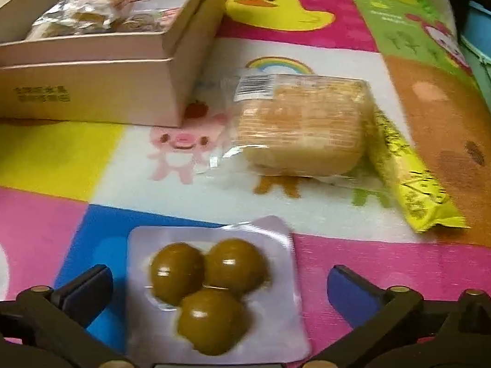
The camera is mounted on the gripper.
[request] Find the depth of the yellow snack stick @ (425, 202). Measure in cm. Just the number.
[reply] 15.4
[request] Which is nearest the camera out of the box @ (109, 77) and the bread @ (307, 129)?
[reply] bread
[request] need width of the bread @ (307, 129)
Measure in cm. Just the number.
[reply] 6.8
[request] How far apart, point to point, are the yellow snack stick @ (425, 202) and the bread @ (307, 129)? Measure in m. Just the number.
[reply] 0.073
